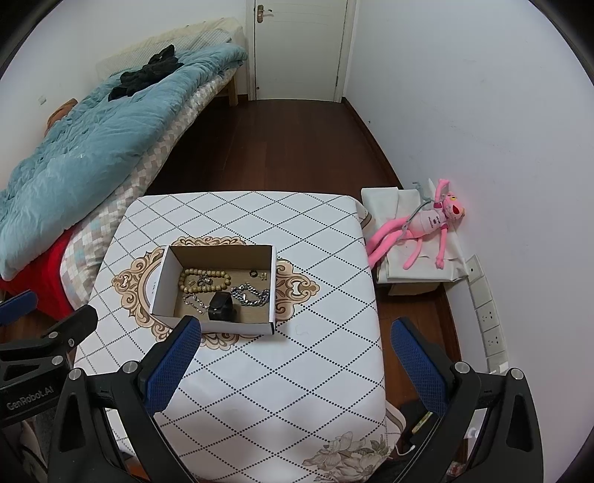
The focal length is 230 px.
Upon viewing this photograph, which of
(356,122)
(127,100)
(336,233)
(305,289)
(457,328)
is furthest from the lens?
(356,122)

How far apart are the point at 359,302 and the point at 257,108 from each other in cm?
200.3

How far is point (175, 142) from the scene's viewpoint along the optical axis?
28.75 inches

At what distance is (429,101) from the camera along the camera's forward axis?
2.340 feet

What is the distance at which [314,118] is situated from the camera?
65.57 inches

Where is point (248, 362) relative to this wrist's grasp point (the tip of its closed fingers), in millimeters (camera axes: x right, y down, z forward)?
(-70, 127, 179)

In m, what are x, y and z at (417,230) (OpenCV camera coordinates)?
(0.446, -0.081, 0.752)

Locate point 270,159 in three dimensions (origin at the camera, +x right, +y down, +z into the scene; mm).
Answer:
(-149, -561, 1296)

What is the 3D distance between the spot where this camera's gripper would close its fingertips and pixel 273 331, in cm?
20.7

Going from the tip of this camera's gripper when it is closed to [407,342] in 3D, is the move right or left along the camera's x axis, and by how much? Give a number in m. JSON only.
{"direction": "right", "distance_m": 0.050}

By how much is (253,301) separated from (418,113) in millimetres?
1091

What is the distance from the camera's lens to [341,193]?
1172mm

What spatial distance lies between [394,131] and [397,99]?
0.20m

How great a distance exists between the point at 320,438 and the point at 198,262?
34.3 centimetres

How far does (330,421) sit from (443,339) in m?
0.73

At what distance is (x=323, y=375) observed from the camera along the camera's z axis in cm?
30.4

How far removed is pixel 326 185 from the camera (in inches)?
47.06

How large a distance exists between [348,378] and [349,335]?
7.0 centimetres

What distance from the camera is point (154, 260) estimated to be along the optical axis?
0.39 meters

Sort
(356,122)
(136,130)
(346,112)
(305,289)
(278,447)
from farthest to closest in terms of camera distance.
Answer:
1. (346,112)
2. (356,122)
3. (136,130)
4. (305,289)
5. (278,447)

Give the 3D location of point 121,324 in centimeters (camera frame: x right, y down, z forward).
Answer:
(-31.7, 13.1, 31.4)

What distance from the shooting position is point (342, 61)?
1539 millimetres

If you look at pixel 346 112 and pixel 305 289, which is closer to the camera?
pixel 305 289

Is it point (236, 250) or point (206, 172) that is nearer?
point (236, 250)

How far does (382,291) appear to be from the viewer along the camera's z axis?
85.2 cm

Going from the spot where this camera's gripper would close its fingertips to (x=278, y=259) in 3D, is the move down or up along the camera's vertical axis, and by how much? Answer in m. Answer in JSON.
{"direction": "up", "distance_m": 0.025}

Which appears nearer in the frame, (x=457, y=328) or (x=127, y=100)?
(x=457, y=328)
